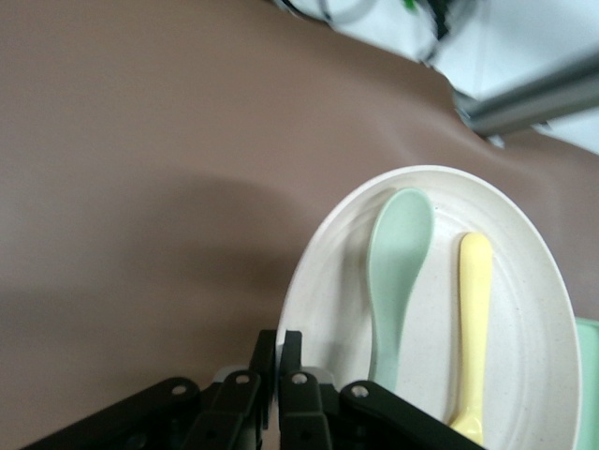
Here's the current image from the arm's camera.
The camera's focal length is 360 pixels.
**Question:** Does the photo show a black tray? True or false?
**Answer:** False.

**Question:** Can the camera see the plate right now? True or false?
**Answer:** True.

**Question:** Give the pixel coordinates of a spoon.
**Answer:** (398, 262)

